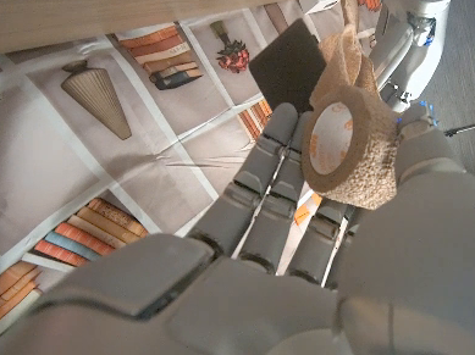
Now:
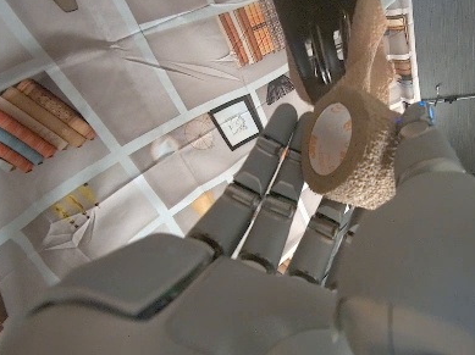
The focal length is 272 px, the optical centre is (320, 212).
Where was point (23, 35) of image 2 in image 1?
[93, 165]
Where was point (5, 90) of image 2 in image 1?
[79, 210]
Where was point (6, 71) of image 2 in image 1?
[80, 195]
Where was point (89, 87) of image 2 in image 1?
[141, 194]
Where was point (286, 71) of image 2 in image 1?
hidden
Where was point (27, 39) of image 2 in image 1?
[95, 167]
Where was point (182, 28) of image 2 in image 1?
[211, 131]
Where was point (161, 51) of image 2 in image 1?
[196, 153]
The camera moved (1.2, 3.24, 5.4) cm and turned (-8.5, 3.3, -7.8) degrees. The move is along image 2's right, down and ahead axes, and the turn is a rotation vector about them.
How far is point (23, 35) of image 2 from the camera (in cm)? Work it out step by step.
In image 1: (93, 165)
Lens distortion: small, but non-square pixels can throw off triangulation
Depth ≈ 41.4 cm
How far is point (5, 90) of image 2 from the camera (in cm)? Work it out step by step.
In image 1: (79, 210)
Lens distortion: small, but non-square pixels can throw off triangulation
Depth ≈ 40.9 cm
